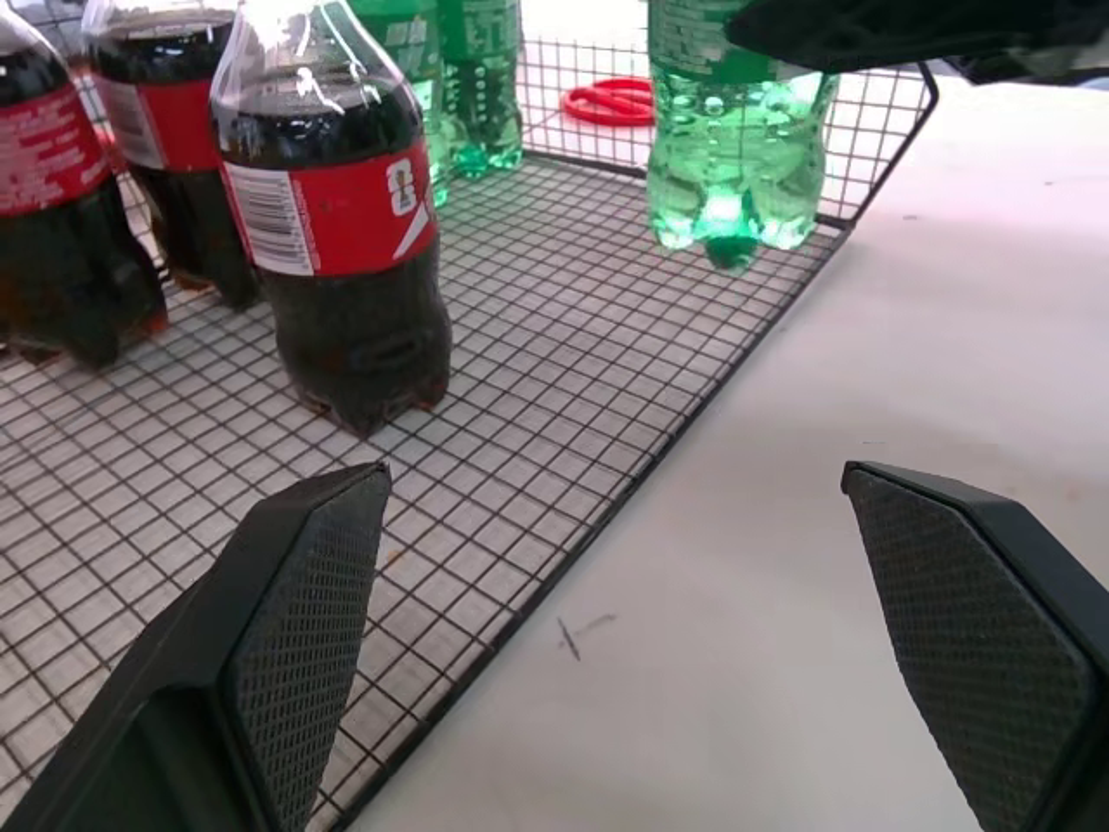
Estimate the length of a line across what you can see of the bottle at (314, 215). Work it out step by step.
Physical size ≈ 5.8 cm
Opposite edges: (240, 229), (430, 195)
Apparent size = √((430 − 240)² + (229 − 195)²) = 193 px
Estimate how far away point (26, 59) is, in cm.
21.5
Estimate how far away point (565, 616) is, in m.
0.190
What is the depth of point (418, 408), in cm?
26.2
